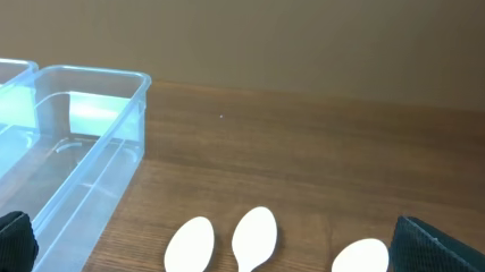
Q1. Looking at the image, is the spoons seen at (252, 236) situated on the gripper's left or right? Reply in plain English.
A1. Relative to the gripper, the spoons seen at (252, 236) is on the right.

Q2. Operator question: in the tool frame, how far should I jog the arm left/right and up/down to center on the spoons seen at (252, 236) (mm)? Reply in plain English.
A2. To line the gripper up with the spoons seen at (252, 236) in its own frame, it should move 35 millimetres right and 182 millimetres down.

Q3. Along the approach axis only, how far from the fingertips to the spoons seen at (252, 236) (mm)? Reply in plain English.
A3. Along the gripper's pointing direction, the spoons seen at (252, 236) lies ahead of the fingertips by 180 millimetres.

